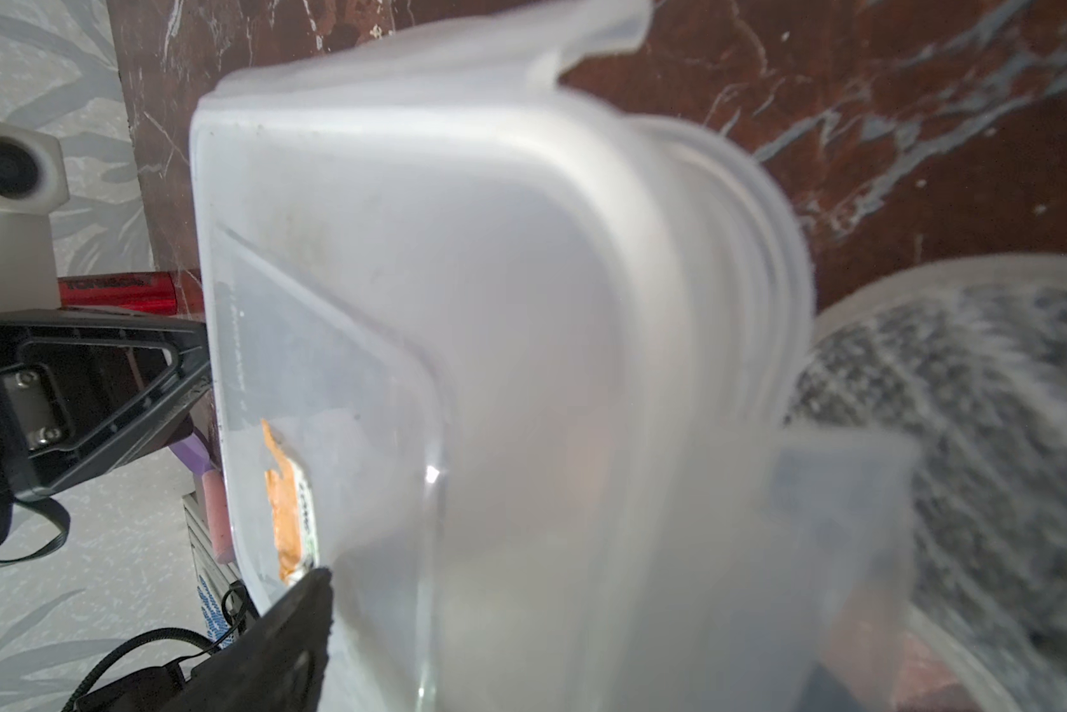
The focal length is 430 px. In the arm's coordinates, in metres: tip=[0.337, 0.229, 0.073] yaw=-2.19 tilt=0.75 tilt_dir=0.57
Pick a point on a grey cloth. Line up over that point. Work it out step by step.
Grey cloth: at (982, 354)
Going straight down, the gripper lands at: (641, 474)
Error right in the picture ≈ 0.069 m
Error up in the picture ≈ 0.052 m
Picture right, in the arm's axes = (cos(yaw), sin(yaw)) = (cos(-2.19), sin(-2.19)) = (-0.580, -0.814)
Picture up, in the arm's axes = (-sin(yaw), cos(yaw)) = (0.814, -0.580)
Move = error right × picture right + error up × picture up = 0.069 × (-0.580, -0.814) + 0.052 × (0.814, -0.580) = (0.002, -0.086) m
Goal = tip + move = (0.337, 0.229) + (0.002, -0.086) = (0.339, 0.143) m
Length of the move = √(0.002² + (-0.086)²) = 0.086 m
Lined up before the move (within 0.02 m)? 0.086 ≥ 0.02, so no
